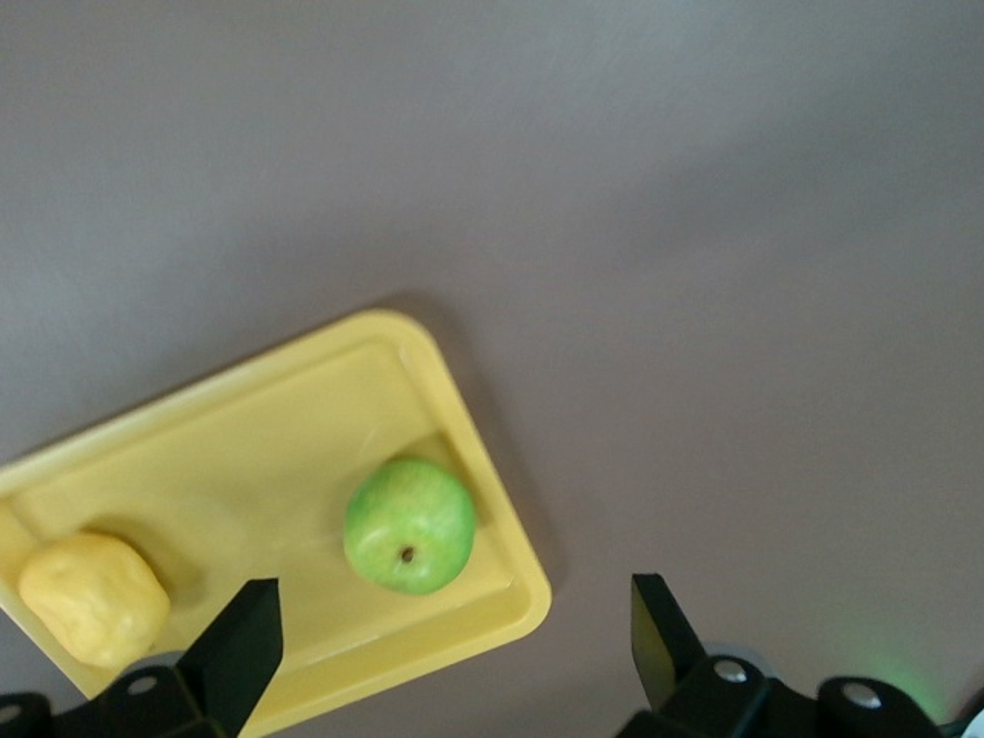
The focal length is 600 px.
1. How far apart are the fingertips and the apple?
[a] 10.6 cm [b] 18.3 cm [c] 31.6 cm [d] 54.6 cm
[b]
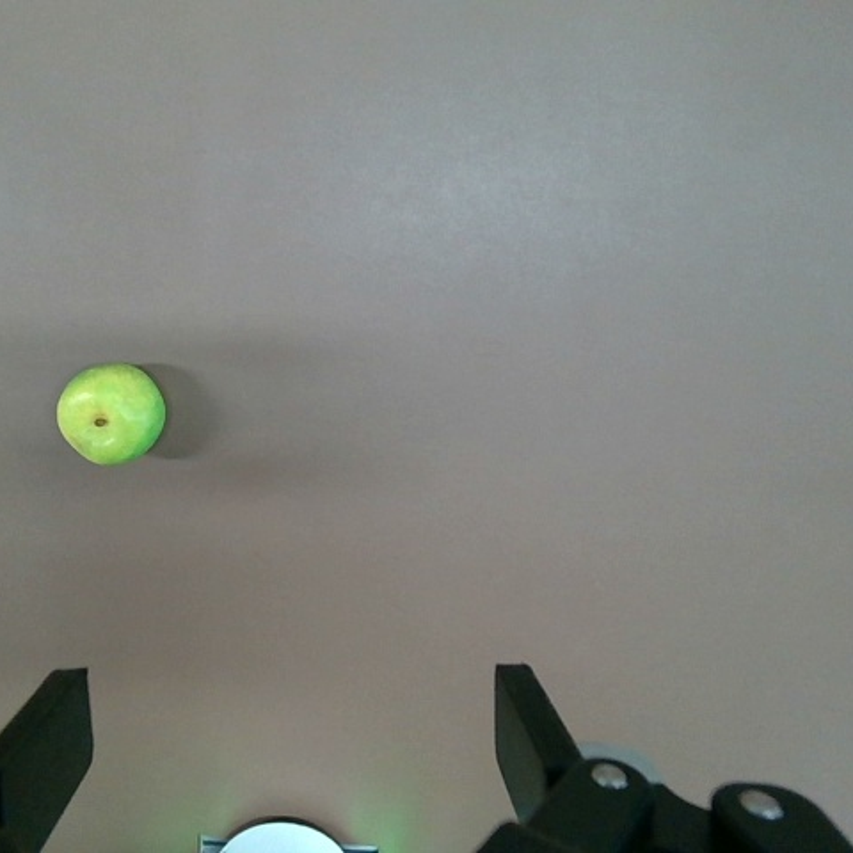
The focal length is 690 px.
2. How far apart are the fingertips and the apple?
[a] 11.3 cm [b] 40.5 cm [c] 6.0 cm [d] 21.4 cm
[b]
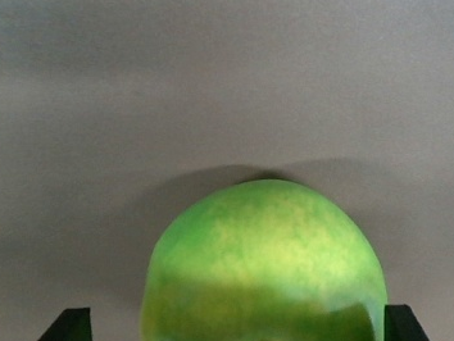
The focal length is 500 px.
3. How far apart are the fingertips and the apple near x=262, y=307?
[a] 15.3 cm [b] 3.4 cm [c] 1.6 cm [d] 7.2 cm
[b]
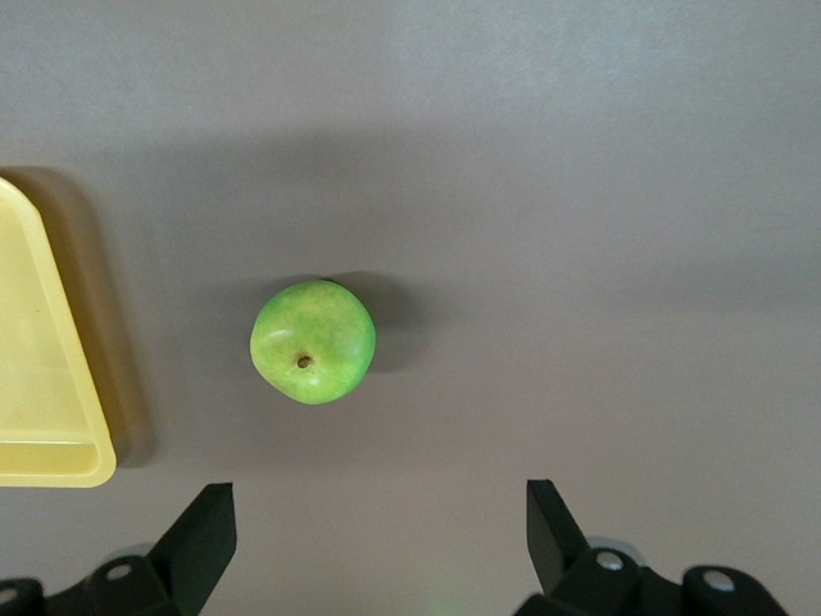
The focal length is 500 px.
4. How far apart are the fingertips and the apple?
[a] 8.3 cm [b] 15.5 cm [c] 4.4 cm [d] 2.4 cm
[b]
